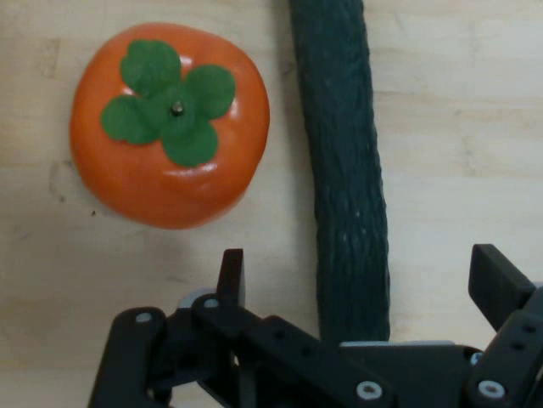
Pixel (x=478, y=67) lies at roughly 28.8cm from the camera.
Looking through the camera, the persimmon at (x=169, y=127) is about 20.2cm away.
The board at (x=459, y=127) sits 27.8cm from the camera.
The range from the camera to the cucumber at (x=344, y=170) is 23.4cm.
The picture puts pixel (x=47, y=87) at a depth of 26.0cm.
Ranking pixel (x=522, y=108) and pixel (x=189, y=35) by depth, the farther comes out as pixel (x=522, y=108).
